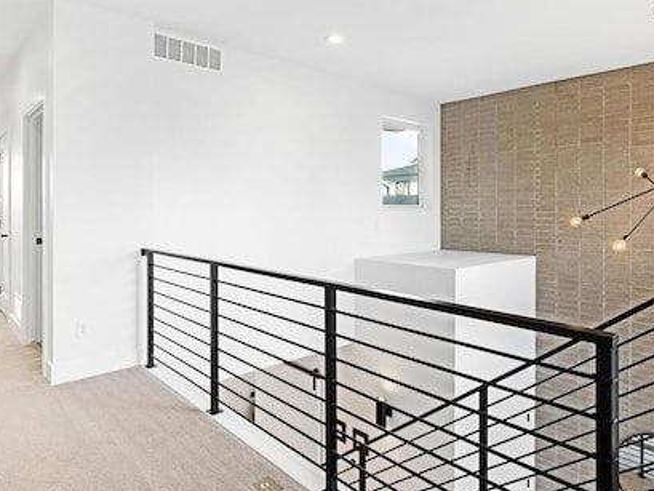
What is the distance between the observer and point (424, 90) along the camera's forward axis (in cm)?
594

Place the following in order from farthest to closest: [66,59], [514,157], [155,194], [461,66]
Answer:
[514,157] → [461,66] → [155,194] → [66,59]

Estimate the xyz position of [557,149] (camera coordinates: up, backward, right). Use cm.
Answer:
(109, -552, 261)

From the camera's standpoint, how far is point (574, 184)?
17.7ft

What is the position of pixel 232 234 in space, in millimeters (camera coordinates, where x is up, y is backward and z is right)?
(112, -4619, -847)

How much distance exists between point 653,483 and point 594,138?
12.0 feet

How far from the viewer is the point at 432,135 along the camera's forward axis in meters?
6.57

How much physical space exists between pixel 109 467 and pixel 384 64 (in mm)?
4065

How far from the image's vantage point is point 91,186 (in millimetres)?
3610

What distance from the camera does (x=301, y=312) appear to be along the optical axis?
5113 mm

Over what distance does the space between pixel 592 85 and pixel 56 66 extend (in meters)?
5.04

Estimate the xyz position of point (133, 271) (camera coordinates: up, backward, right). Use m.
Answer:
(-0.18, -3.86, -1.44)

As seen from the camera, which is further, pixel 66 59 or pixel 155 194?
pixel 155 194

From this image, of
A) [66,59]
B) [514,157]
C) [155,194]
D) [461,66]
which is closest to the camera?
[66,59]

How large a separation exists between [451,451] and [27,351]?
13.3ft

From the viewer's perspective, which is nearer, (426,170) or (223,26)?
(223,26)

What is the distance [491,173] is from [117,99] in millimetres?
4350

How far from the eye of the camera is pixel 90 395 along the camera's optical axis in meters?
3.37

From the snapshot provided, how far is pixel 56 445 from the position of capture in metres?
2.75

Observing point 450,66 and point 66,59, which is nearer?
point 66,59

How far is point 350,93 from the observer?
5.55 metres

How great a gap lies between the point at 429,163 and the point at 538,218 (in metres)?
1.59

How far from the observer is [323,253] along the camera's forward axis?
540cm
